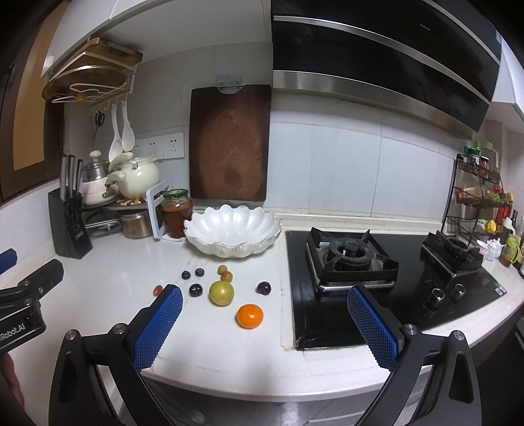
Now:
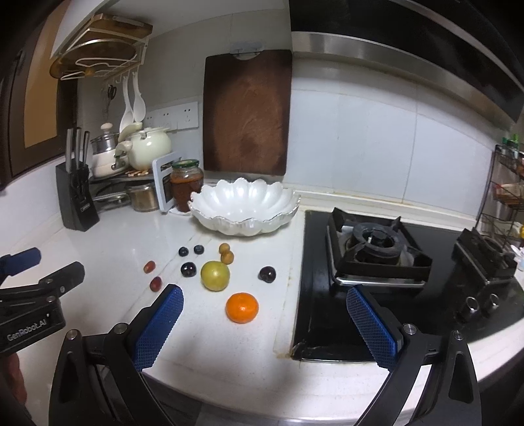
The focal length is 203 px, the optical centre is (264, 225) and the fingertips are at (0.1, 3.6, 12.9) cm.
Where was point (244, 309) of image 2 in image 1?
[253, 316]
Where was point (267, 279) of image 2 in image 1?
[264, 292]
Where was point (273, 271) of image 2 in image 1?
[269, 285]
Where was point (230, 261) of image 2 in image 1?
[230, 280]
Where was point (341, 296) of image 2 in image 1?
[325, 300]
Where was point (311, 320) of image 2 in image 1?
[305, 319]
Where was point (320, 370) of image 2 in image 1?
[320, 355]
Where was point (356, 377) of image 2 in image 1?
[349, 357]
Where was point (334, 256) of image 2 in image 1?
[315, 268]
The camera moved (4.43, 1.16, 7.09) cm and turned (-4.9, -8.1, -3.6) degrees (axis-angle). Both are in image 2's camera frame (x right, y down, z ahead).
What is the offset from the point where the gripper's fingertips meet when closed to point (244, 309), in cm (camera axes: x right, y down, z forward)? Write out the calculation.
In image 1: (253, 316)
Lens distortion: small
Without the rotation = (253, 316) rotated by (4.9, 8.1, 3.6) degrees = (277, 296)
Parallax in x = 277 - 244 = 33 px
Pixels from centre = 277 - 264 = 13 px
Depth = (focal length * move right - pixels from centre * move ahead) / parallax = (203 * 4.43 - 13 * 7.09) / 33 = (899.29 - 92.17) / 33 = 807.12 / 33 = 24.5 cm
Right of the camera ~ -2.5 cm
Down from the camera ~ 10.9 cm
Offset = (right, down, depth) - fingertips = (-2.5, 10.9, 24.5) - (0.1, 3.6, 12.9) = (-2.6, 7.3, 11.6) cm
Between the fingers? no
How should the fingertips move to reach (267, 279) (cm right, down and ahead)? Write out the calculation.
In image 1: (264, 292)
Lens distortion: small
Without the rotation = (264, 292) rotated by (4.9, 8.1, 3.6) degrees = (289, 274)
Parallax in x = 289 - 267 = 22 px
Pixels from centre = 289 - 264 = 25 px
Depth = (focal length * move right - pixels from centre * move ahead) / parallax = (203 * 4.43 - 25 * 7.09) / 22 = (899.29 - 177.25) / 22 = 722.04 / 22 = 32.8 cm
Right of the camera ~ 0.5 cm
Down from the camera ~ 9.0 cm
Offset = (right, down, depth) - fingertips = (0.5, 9.0, 32.8) - (0.1, 3.6, 12.9) = (0.4, 5.4, 19.9) cm
Between the fingers? no
